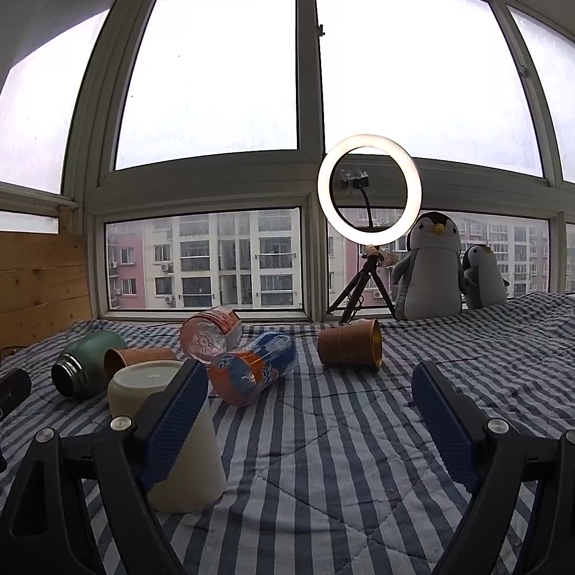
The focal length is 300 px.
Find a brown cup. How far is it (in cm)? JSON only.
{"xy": [354, 344], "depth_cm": 40.6}
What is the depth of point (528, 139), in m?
0.820
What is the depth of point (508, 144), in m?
0.819
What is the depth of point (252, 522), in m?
0.143
